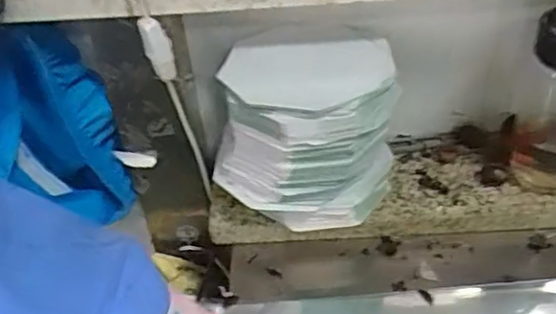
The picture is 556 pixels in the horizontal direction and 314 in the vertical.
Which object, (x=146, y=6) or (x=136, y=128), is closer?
(x=146, y=6)

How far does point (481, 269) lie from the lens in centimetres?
59.6

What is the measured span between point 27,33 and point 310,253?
14.43 inches

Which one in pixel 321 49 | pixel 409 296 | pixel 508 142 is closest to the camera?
pixel 409 296

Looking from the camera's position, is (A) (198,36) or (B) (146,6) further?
(A) (198,36)

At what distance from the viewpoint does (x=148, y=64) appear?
2.051ft

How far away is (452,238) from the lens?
635mm

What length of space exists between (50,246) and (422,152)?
1.861 ft

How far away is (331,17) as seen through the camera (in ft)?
2.133

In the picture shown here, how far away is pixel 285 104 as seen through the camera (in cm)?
52.7

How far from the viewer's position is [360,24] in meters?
0.683

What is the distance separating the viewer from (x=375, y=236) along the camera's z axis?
24.74 inches

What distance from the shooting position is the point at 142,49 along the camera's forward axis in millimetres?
612

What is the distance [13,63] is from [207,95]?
0.219 m

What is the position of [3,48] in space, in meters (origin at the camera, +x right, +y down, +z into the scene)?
(-0.282, -0.111, 0.632)

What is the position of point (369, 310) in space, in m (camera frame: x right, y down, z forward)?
(0.086, 0.145, 0.563)

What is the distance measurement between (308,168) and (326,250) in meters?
0.121

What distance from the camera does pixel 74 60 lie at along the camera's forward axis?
642 millimetres

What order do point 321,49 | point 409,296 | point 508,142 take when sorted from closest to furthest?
1. point 409,296
2. point 321,49
3. point 508,142

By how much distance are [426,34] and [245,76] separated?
0.254 metres

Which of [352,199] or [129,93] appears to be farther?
[129,93]

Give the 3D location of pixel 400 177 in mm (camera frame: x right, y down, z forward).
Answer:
(138, 23, 679)

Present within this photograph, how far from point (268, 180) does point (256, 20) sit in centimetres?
18.0
